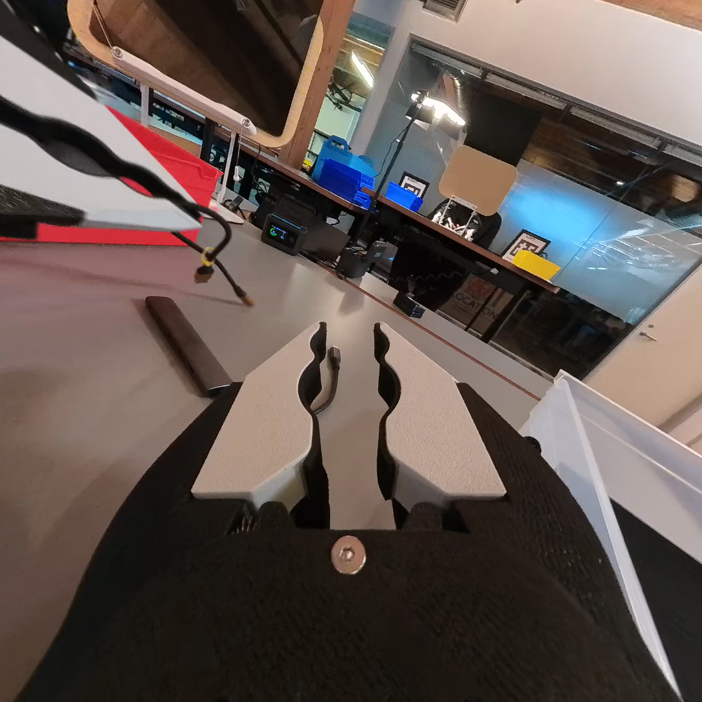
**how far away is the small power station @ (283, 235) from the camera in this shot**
55cm

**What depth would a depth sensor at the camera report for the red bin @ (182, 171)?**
32cm

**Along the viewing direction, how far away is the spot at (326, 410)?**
25cm

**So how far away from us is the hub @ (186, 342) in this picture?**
23cm

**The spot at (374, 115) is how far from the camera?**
355cm

